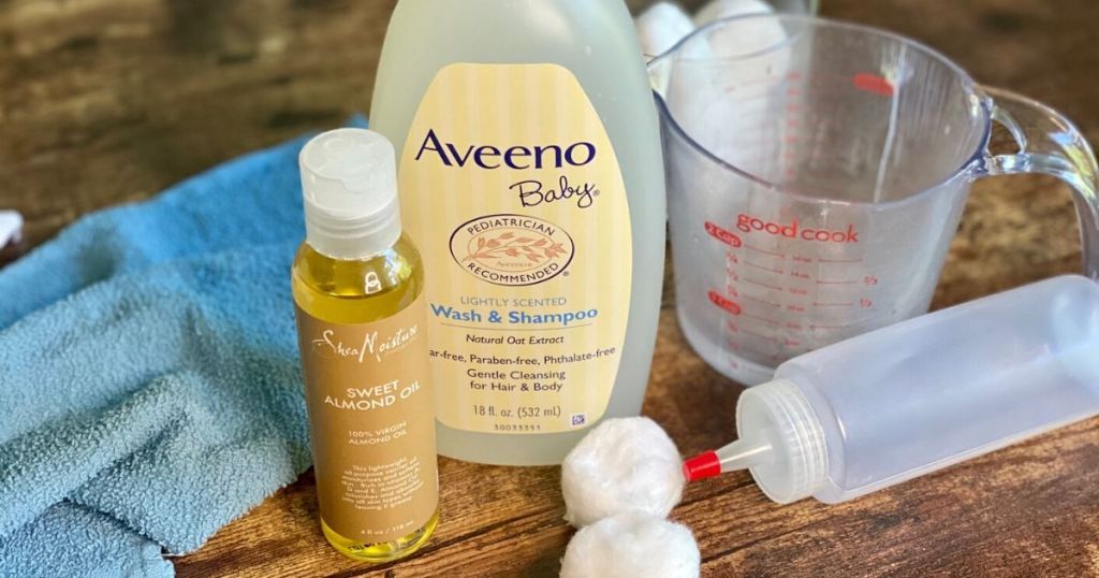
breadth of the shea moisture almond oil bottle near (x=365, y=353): 37 mm
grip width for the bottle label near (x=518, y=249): 67 mm
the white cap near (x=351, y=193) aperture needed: 27 mm
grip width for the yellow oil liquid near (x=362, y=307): 33 mm
